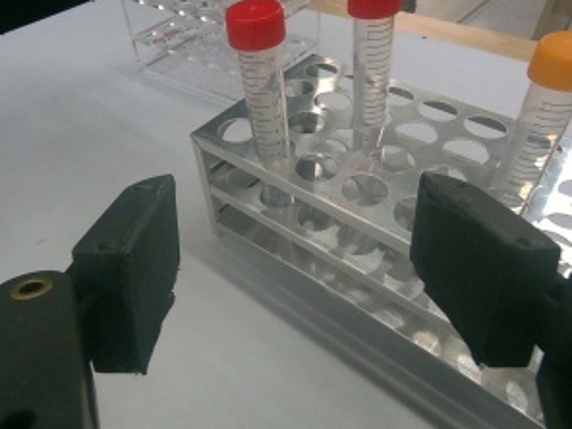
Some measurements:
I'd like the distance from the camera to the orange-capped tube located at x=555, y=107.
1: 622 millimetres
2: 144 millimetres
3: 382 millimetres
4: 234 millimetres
2

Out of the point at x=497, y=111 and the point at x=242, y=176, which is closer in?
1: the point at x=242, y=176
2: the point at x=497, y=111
1

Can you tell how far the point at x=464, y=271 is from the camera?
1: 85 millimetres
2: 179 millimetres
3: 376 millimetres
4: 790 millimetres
1

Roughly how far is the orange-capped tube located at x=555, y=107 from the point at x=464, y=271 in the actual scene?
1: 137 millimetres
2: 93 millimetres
2

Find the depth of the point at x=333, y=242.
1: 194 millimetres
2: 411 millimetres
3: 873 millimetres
1

